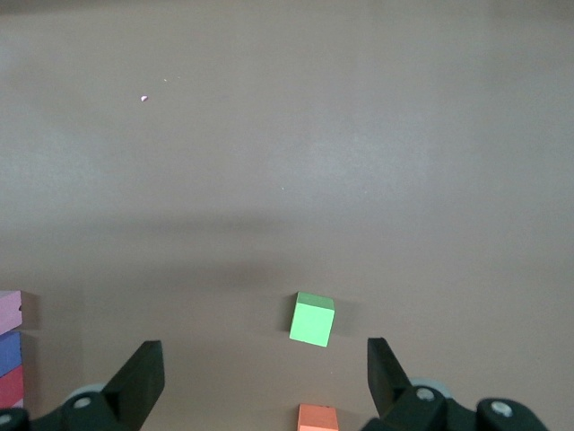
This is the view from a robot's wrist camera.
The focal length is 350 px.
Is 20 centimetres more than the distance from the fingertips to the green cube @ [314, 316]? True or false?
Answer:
false
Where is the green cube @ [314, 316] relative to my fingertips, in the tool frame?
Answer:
5.3 centimetres to the right, then 13.6 centimetres down, then 35.9 centimetres forward
